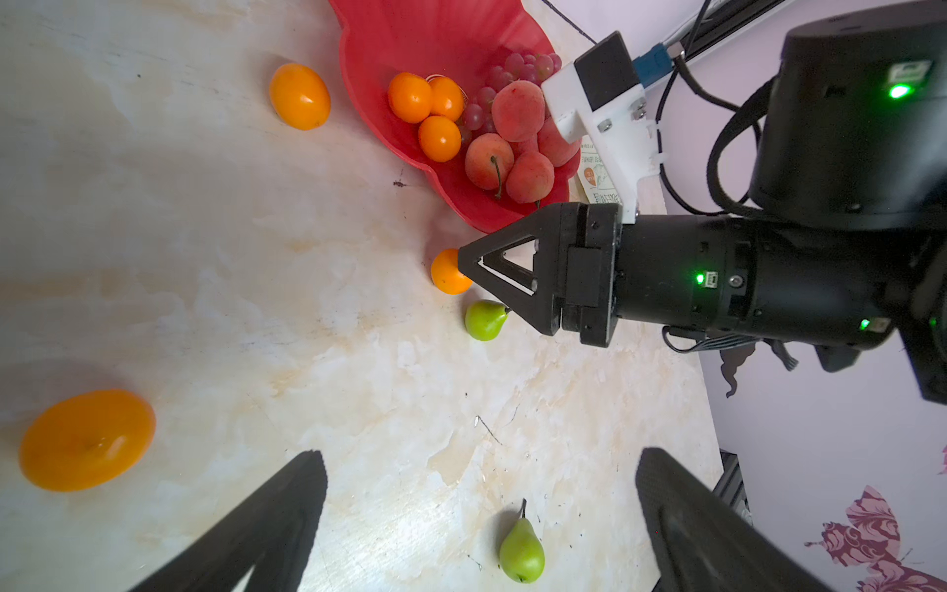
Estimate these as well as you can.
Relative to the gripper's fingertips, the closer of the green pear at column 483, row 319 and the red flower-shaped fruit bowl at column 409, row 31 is the green pear.
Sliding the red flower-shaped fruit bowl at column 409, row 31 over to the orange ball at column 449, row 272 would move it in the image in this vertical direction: down.
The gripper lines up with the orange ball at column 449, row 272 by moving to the left.
